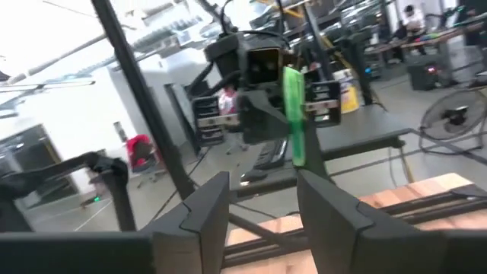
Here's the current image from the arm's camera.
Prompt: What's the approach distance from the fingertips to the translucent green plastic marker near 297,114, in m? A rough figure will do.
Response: 0.13 m.

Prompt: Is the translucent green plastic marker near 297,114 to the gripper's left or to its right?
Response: Right.

